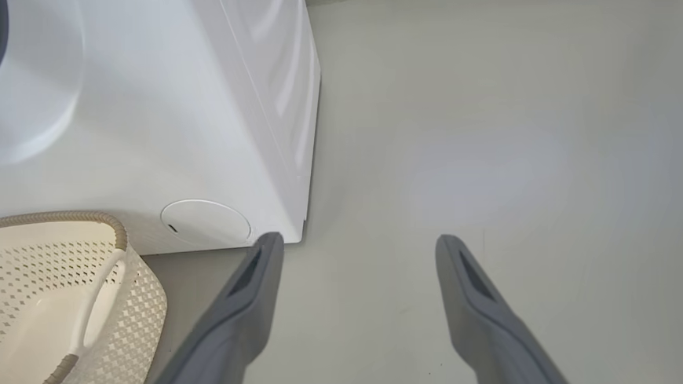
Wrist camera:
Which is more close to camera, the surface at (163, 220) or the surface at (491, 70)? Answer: The surface at (163, 220)
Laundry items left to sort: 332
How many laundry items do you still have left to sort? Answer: I have 332 laundry items left to sort.
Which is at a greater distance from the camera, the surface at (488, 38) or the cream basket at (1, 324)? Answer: The surface at (488, 38)
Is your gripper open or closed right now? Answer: My gripper is open.
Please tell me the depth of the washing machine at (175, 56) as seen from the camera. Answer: 11.5in
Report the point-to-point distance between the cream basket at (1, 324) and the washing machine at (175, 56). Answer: 18.7in
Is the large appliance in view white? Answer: Yes, the large appliance is white.
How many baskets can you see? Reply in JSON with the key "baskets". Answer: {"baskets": 1}
